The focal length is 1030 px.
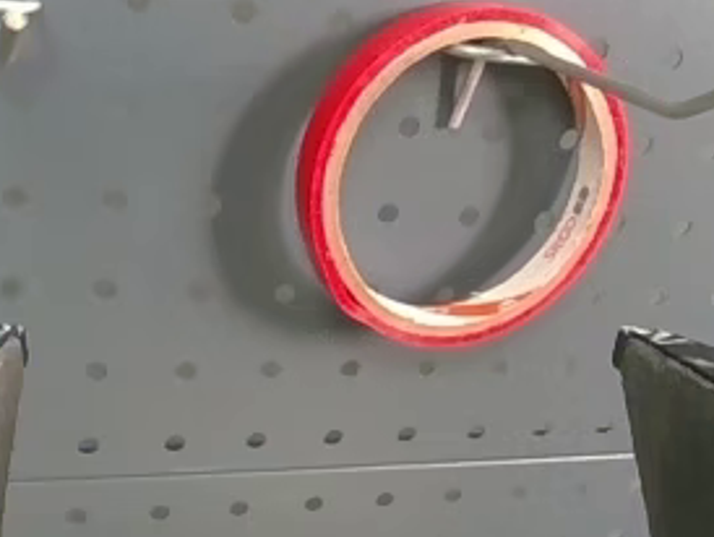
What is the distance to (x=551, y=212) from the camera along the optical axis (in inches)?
12.11

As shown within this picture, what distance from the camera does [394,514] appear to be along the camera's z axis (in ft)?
1.109

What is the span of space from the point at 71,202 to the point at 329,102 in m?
0.068

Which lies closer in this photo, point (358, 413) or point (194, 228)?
point (194, 228)

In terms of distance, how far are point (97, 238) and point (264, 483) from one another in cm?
9.8

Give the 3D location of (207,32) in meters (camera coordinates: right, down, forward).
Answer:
(-0.035, -0.056, 0.244)

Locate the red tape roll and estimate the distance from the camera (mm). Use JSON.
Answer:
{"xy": [462, 178], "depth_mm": 291}

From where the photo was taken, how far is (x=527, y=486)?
1.166 ft

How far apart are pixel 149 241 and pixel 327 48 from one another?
65mm

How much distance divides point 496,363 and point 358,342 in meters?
0.050

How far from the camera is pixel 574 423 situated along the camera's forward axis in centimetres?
35.0

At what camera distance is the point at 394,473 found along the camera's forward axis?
330mm

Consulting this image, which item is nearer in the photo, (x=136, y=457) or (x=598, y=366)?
(x=136, y=457)

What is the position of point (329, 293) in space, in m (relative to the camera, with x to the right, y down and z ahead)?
(-0.008, 0.006, 0.277)

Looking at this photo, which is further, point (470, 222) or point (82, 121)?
point (470, 222)

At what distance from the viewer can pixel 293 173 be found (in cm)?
26.9

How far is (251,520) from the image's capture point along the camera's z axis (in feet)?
1.036

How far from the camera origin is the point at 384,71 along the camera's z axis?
0.824 feet
